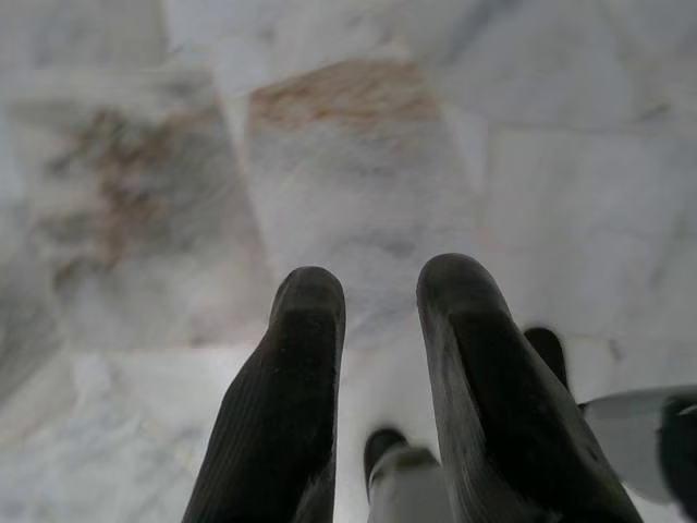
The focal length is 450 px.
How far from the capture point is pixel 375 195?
0.66 metres

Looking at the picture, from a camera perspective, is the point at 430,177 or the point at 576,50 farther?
the point at 576,50

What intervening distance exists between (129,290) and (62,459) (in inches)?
10.10

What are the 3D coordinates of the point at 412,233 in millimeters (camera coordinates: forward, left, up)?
(655, -87, 43)

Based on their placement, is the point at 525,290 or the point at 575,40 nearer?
the point at 525,290

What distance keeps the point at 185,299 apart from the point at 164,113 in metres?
0.28

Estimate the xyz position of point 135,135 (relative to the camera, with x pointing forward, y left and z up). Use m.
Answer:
(0.665, 0.330, 0.193)

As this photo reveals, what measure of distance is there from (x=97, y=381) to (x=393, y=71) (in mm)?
638

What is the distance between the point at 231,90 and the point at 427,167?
319 mm

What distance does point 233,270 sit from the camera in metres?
0.65

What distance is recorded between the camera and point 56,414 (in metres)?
0.63

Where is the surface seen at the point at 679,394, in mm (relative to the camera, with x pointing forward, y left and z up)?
(362, -268, -109)

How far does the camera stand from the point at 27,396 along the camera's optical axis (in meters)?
0.63

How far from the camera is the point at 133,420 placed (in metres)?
0.63

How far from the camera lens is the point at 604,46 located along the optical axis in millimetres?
826

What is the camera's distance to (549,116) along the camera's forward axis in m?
0.74

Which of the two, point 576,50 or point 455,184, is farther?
point 576,50

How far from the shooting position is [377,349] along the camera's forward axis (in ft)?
2.11

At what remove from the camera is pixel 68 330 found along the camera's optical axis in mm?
636

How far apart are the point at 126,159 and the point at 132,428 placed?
1.297 ft

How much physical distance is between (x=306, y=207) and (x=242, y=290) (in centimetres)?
15.4
